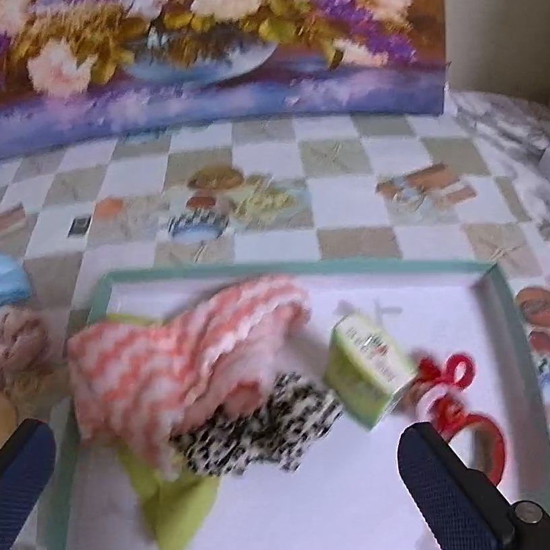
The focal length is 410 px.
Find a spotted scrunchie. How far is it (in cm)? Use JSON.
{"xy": [270, 433], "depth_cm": 21.3}
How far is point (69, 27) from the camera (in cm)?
36.3
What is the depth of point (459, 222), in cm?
31.7
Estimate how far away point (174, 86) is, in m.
0.411
